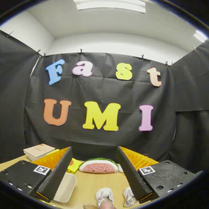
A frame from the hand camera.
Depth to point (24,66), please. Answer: 73.3 cm
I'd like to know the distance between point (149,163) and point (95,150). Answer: 85.8 cm
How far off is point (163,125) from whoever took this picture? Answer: 86.7 cm
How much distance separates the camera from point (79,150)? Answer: 80.0 cm
